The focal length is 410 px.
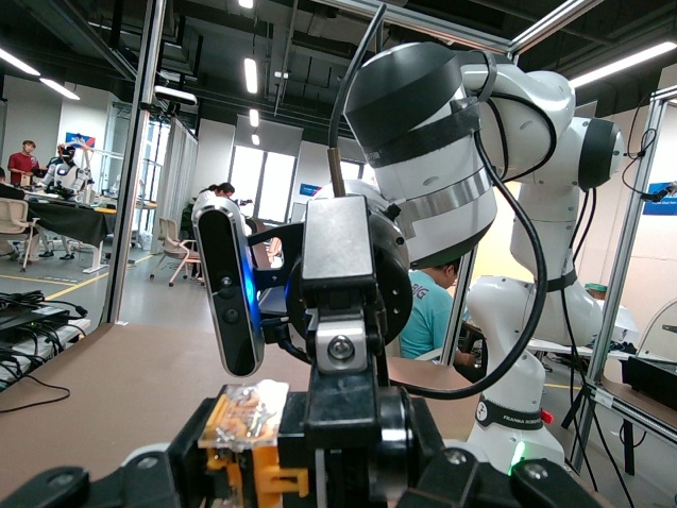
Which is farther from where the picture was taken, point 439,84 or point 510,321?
point 510,321

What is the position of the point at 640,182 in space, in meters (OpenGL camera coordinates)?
(1.217, 0.289, -1.640)

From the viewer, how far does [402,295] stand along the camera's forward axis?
7.82 inches

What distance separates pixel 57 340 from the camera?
1068 millimetres

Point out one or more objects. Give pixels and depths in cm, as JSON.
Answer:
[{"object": "orange switch", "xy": [248, 439], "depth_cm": 11.8}]

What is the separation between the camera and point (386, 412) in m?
0.125

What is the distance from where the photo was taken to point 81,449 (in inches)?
26.69

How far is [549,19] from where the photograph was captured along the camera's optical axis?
1.240 metres

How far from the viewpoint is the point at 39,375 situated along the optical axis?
0.898 m

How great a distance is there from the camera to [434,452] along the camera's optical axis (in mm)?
115

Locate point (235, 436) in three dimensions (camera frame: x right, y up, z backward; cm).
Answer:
(-3.0, -5.4, -12.0)

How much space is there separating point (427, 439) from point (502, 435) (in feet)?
2.603

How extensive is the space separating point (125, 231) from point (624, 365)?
202.7 centimetres

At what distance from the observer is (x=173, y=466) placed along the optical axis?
115 millimetres

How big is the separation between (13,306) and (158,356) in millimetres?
425

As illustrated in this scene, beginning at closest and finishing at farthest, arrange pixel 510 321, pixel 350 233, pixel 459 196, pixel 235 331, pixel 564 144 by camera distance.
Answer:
pixel 350 233 < pixel 235 331 < pixel 459 196 < pixel 564 144 < pixel 510 321

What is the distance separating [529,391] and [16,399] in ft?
3.266

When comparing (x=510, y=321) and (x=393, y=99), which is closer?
(x=393, y=99)
